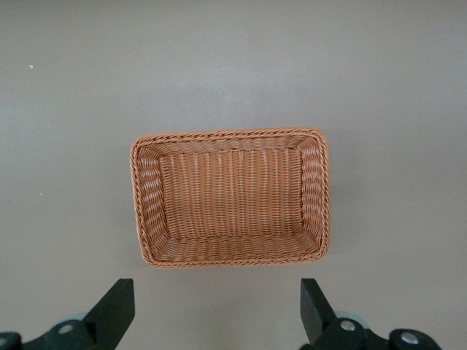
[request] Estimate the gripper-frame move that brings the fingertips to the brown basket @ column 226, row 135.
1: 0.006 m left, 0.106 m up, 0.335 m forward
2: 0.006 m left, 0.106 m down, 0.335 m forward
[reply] 1
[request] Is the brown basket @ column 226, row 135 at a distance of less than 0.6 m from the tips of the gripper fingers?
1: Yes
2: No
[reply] 1
